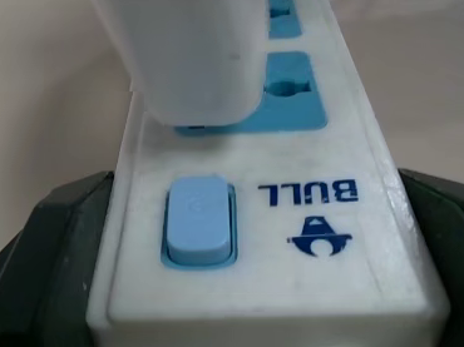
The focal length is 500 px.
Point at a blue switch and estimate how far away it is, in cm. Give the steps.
Pixel: (200, 229)
Edge pixels: (166, 222), (232, 222)
Apparent size = 232 - 166 = 66 px
Actual size ≈ 1.1 cm
Depth = focal length · actual size / apparent size = 500 · 1.1 / 66 = 8.3 cm
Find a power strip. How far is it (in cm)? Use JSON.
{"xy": [327, 290], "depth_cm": 7.8}
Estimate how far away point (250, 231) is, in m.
0.09
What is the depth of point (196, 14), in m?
0.07
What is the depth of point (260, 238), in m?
0.09
